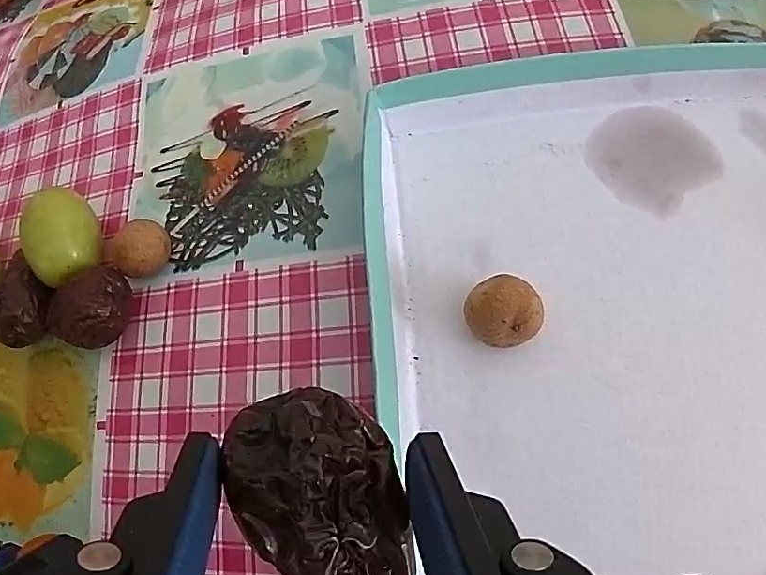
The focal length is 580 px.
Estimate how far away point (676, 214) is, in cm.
18.2
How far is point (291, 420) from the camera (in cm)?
10.9
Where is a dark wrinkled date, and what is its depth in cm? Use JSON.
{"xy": [312, 488], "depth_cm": 10.3}
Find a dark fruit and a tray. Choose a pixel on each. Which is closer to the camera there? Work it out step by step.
Dark fruit: pixel (88, 314), depth ≈ 21.6 cm
Tray: pixel (734, 400), depth ≈ 15.4 cm
Depths: 15.4 < 21.6
Closer to the camera: tray
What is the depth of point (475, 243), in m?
0.203
